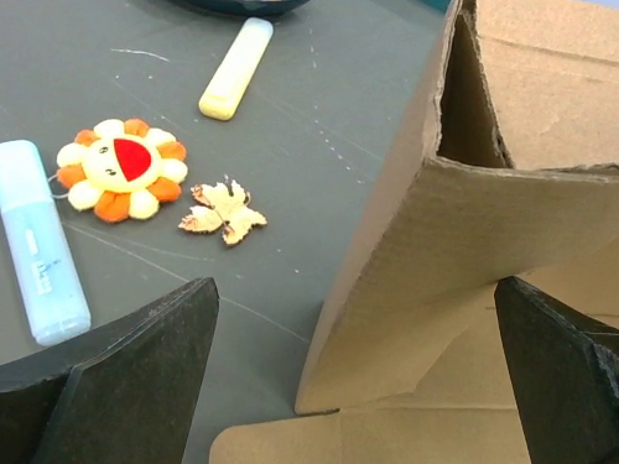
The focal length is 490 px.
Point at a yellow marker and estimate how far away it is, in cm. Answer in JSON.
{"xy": [218, 103], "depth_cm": 32.0}
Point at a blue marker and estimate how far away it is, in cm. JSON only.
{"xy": [56, 307], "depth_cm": 21.5}
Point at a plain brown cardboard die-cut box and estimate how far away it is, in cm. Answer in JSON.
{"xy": [551, 146], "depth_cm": 9.6}
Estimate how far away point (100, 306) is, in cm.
23.2
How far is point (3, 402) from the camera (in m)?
0.06
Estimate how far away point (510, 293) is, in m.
0.13
